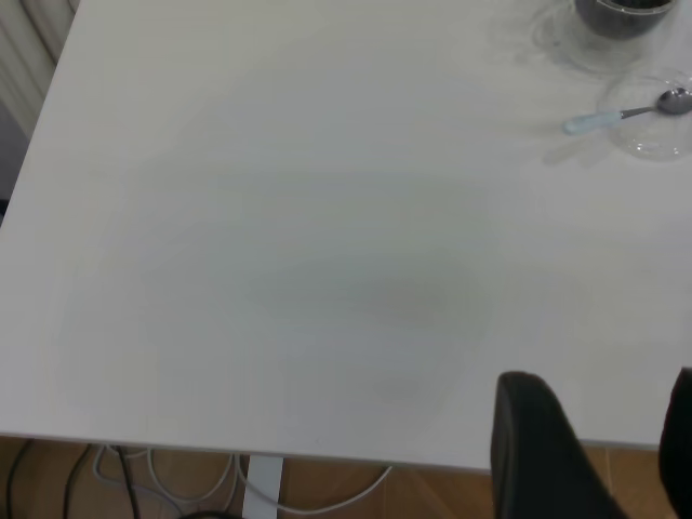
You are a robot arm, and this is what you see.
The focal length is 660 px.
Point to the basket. basket not visible
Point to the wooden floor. (165,475)
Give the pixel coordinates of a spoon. (627,111)
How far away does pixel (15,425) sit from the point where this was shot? 46.3 centimeters
